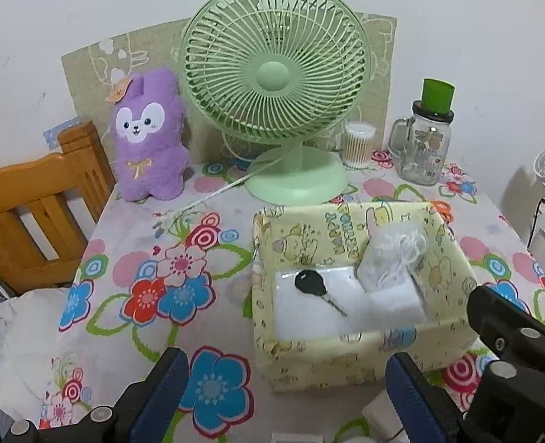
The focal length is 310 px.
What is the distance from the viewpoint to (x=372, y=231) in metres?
0.326

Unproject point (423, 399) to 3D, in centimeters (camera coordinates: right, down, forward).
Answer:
(4.5, 5.1, 7.2)

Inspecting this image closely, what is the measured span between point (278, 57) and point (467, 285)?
288 millimetres

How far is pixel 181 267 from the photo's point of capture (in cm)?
39.2

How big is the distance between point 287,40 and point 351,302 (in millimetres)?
289

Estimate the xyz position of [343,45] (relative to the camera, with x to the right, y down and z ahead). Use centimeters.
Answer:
(7.2, -19.0, 28.4)

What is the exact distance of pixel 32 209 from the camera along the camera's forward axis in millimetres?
558

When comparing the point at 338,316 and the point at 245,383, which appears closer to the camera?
the point at 245,383

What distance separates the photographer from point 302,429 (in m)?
0.229

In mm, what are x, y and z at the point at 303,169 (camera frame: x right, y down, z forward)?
(51, -87, 509)

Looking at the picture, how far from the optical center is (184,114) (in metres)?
0.483

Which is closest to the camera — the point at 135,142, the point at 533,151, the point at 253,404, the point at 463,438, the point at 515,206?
the point at 463,438

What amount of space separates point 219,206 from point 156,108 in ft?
0.635

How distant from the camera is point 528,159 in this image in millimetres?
649

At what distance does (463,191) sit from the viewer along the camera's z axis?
1.641 ft

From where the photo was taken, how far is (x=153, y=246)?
1.392 ft

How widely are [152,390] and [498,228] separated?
539 mm

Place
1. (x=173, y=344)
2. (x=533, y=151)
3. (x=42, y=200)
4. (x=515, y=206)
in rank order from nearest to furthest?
(x=173, y=344) → (x=42, y=200) → (x=533, y=151) → (x=515, y=206)

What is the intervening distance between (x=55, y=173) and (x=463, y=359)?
0.738m

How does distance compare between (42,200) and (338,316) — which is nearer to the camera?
(338,316)

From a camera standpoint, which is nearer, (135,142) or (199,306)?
(199,306)

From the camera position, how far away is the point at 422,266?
318mm

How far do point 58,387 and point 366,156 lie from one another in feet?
1.944
